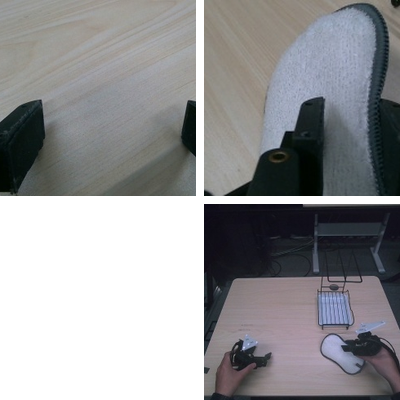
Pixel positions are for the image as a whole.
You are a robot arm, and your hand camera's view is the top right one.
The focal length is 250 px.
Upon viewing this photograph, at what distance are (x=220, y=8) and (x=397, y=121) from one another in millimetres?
220

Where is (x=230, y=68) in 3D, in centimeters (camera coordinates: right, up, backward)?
(-5.7, 2.4, -20.5)

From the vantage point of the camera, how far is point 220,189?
6.27 inches

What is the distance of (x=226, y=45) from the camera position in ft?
0.72

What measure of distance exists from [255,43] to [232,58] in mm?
22

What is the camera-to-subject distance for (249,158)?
0.16m

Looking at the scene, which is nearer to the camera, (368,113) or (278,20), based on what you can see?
(368,113)

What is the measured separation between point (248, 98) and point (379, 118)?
0.12 m

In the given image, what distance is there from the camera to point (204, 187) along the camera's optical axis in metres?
0.16

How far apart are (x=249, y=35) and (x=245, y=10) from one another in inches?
1.28

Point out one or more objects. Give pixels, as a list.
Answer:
- insole (330, 83)

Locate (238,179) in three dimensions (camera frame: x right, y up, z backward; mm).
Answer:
(-39, -51, -159)

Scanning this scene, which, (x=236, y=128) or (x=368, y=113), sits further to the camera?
(x=236, y=128)

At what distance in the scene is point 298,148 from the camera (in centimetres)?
7.2

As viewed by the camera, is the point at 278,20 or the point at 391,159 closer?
the point at 391,159

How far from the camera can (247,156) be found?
165 mm

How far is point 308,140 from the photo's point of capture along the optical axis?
0.233 ft

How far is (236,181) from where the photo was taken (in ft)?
0.52
